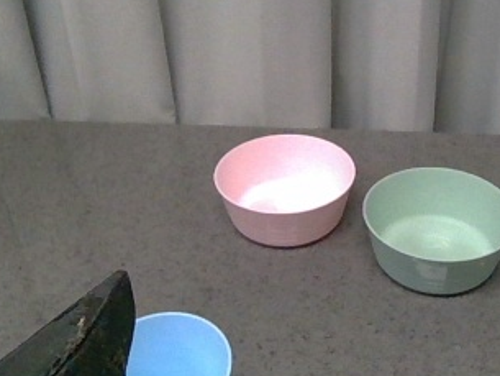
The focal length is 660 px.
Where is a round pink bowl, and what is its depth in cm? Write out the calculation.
Pixel: (282, 184)
Opposite edges: (218, 190), (348, 190)
Apparent size = 348 − 218 = 130 px
Real size ≈ 11.2 cm
Distance from the camera = focal length × real size ÷ apparent size = 660 × 11.2 ÷ 130 = 56.9 cm
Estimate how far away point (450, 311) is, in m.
0.480
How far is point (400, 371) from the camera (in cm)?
43.4
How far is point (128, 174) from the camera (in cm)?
63.6
